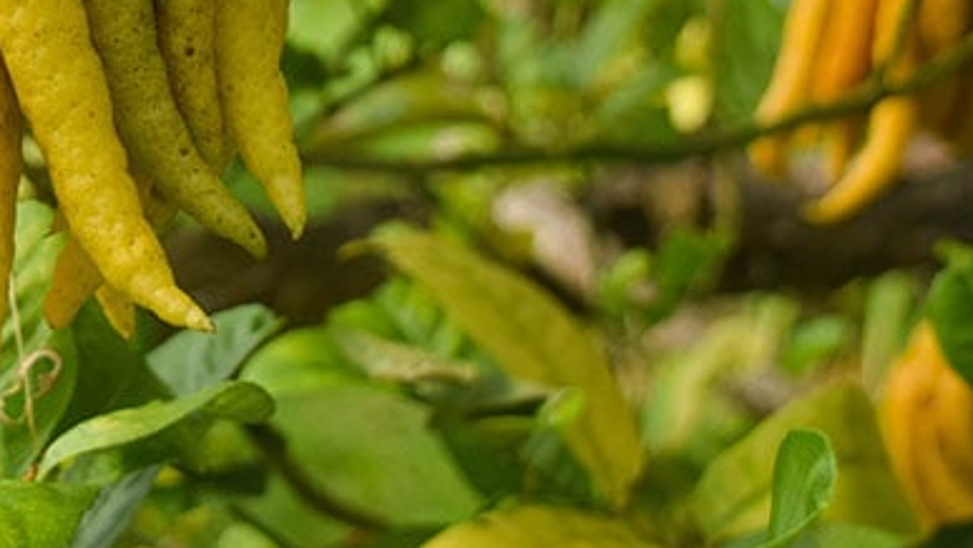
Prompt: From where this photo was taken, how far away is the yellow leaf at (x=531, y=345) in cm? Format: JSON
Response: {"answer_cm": 73.4}

